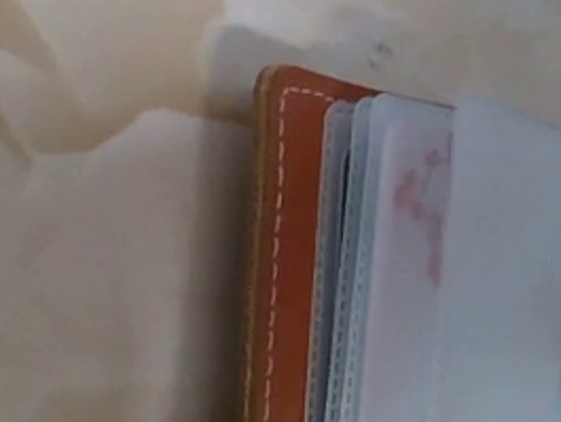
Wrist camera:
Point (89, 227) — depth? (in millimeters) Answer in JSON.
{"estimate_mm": 99}
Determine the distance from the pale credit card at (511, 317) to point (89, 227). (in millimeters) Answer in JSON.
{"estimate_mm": 70}
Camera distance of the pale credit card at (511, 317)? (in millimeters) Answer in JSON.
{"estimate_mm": 135}
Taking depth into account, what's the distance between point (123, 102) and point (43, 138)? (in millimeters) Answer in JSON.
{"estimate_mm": 12}
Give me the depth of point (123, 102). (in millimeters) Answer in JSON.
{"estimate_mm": 102}
